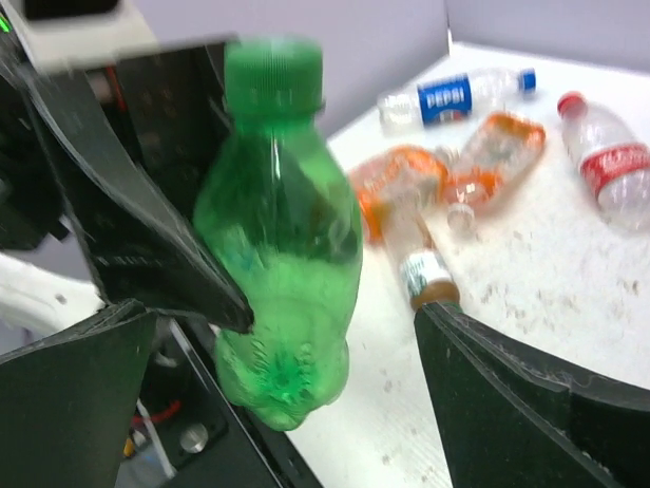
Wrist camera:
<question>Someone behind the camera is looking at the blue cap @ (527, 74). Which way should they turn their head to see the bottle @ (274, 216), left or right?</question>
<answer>left</answer>
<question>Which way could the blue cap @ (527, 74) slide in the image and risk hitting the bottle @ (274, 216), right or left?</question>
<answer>left</answer>
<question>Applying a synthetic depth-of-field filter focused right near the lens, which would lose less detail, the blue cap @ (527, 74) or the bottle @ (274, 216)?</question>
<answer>the bottle</answer>
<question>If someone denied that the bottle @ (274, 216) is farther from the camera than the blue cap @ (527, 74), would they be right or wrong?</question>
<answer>right</answer>
